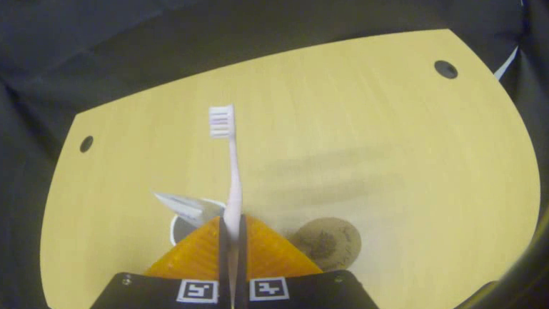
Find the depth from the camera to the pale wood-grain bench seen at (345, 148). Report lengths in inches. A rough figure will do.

13 inches

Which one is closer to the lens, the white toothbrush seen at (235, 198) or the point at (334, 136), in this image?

the white toothbrush seen at (235, 198)

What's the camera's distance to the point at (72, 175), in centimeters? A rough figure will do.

41 centimeters

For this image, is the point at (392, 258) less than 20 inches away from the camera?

yes

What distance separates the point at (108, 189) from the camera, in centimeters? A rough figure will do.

37 centimeters

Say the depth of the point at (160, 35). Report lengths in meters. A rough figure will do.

0.37 meters

